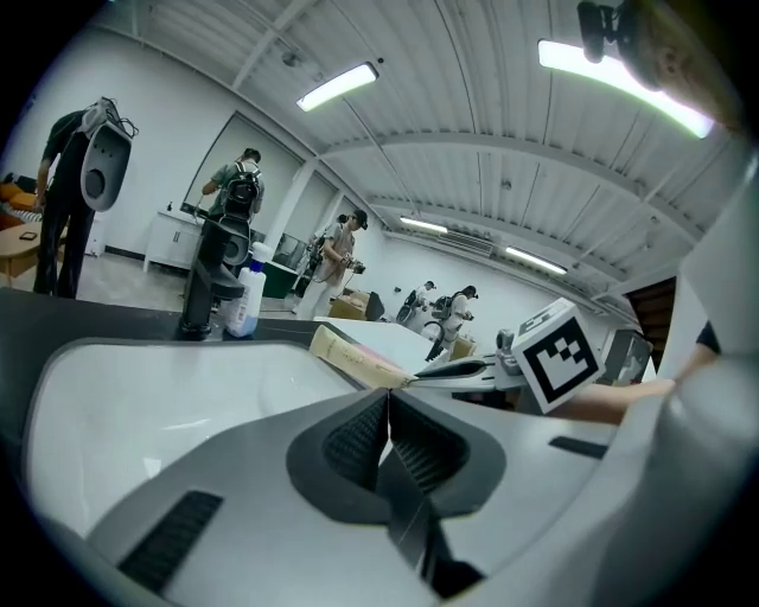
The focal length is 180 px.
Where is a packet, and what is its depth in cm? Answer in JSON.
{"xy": [355, 356], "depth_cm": 21.2}
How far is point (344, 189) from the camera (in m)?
3.59
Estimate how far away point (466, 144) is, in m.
1.39
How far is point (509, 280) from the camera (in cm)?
363.0
